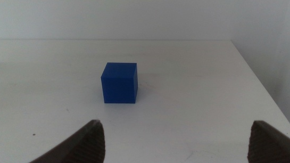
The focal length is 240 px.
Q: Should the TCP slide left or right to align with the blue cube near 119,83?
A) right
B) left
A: B)
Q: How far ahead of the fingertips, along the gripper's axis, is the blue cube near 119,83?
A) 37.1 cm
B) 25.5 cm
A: B)
